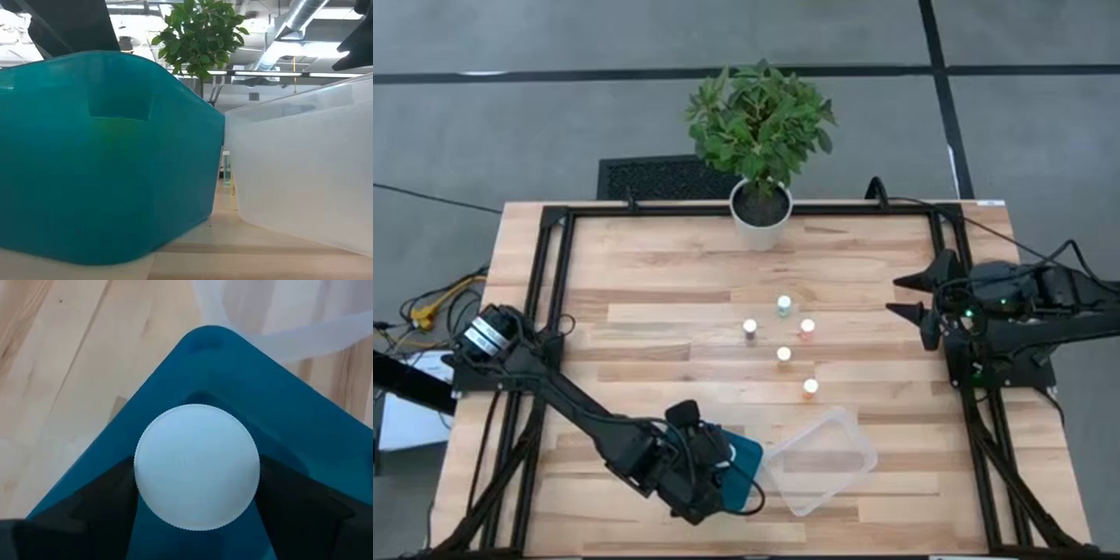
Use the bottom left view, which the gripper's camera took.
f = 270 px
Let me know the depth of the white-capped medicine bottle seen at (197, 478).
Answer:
It's about 94 millimeters away.
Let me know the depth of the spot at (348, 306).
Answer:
It's about 227 millimeters away.
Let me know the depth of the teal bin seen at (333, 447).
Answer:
It's about 160 millimeters away.
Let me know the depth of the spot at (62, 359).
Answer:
It's about 204 millimeters away.
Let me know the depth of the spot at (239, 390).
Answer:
It's about 182 millimeters away.
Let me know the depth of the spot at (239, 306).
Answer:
It's about 222 millimeters away.
